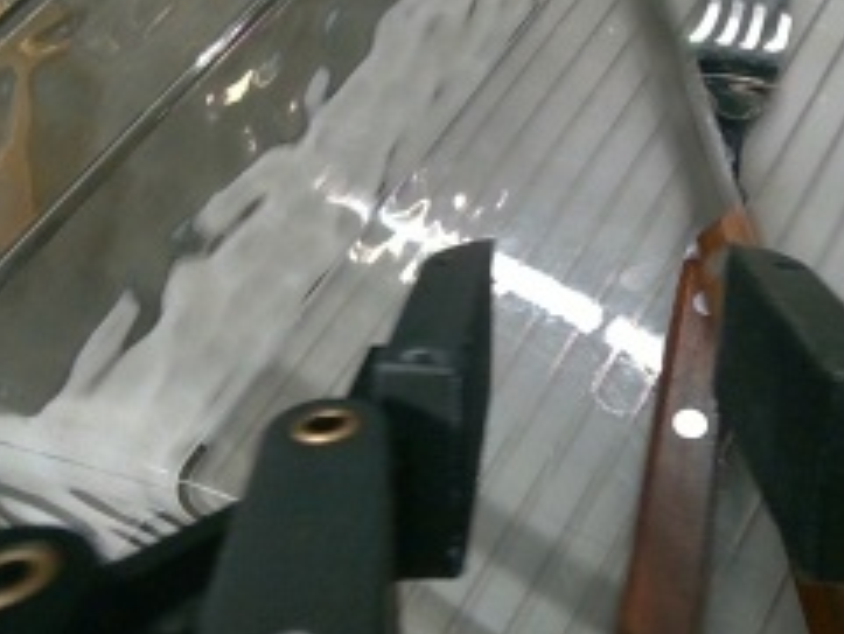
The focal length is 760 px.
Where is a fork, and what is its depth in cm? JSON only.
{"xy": [740, 8], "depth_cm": 21.3}
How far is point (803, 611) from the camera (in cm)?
14.6
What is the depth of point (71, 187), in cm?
11.2
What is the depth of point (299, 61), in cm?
14.0
